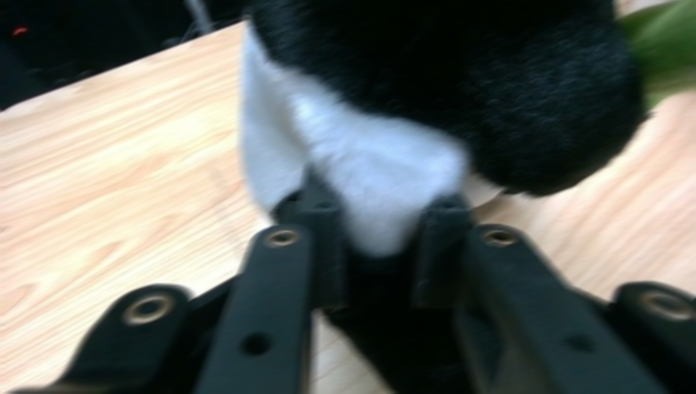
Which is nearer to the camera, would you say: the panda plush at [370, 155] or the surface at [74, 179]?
panda plush at [370, 155]

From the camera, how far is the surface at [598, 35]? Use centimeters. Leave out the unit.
8.1

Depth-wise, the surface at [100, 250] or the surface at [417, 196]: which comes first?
surface at [417, 196]

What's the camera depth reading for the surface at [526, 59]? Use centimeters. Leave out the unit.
9.1

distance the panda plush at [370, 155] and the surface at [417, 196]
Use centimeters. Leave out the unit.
1.6

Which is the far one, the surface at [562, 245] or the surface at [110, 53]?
surface at [110, 53]

